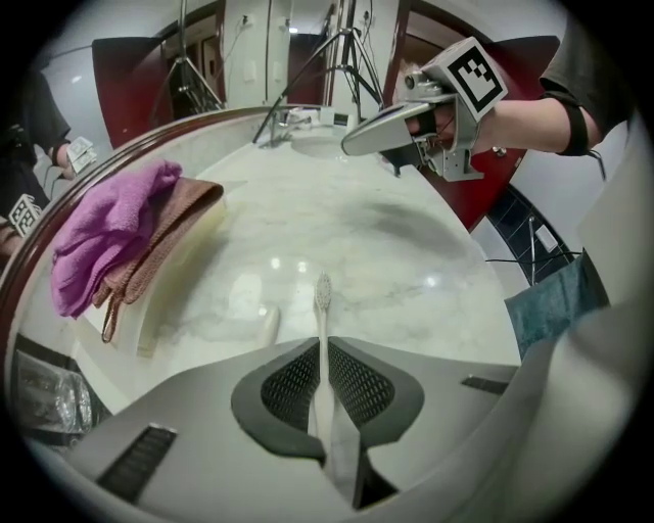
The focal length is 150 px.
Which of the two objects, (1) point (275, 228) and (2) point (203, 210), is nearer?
(2) point (203, 210)

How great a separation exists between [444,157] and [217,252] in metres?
0.28

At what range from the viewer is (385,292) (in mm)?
148

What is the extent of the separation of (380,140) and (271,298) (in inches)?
7.58

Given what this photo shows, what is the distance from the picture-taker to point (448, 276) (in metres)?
0.17

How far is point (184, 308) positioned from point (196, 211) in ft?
0.31

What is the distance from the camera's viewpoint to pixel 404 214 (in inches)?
9.41

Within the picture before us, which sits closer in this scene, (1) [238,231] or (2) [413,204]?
(1) [238,231]

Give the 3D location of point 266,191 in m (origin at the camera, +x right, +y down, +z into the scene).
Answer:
(-0.096, -0.119, 0.247)

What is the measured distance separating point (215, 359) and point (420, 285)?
214 mm

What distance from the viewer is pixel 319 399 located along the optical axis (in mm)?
89

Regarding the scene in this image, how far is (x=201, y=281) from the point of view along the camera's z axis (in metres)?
0.14

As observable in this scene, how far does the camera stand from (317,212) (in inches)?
8.55

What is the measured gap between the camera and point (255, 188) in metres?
0.25

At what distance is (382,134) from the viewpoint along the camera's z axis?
0.405 feet

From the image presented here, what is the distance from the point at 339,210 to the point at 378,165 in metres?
0.29

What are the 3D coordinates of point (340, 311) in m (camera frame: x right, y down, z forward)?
(0.017, 0.047, 0.133)

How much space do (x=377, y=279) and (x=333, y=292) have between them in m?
0.05

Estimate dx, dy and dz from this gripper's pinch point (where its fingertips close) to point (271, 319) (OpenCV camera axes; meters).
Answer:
(-0.051, -0.002, 0.014)

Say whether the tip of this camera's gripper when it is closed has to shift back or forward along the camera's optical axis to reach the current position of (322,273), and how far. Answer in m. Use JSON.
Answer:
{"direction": "forward", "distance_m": 0.046}

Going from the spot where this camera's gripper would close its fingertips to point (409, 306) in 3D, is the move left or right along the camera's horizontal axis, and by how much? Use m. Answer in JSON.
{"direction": "right", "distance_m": 0.081}

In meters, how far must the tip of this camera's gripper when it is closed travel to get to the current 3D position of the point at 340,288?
0.05

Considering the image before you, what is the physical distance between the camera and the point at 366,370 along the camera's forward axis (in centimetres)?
6.3

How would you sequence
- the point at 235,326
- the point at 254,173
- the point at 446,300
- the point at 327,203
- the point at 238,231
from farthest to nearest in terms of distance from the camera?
the point at 254,173, the point at 327,203, the point at 238,231, the point at 446,300, the point at 235,326

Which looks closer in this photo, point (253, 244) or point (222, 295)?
point (222, 295)

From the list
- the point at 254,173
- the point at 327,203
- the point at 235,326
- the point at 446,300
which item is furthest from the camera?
the point at 254,173

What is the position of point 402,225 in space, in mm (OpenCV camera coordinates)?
(125, -53, 219)
